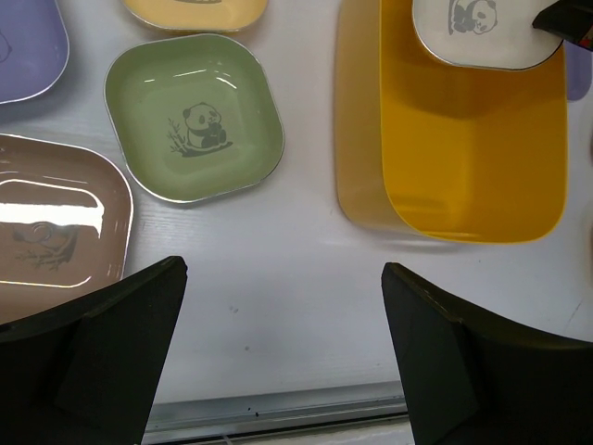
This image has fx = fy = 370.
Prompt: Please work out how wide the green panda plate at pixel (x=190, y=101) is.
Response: Roughly 0.144 m

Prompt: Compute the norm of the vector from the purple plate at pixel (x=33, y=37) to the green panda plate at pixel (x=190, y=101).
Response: Roughly 0.133 m

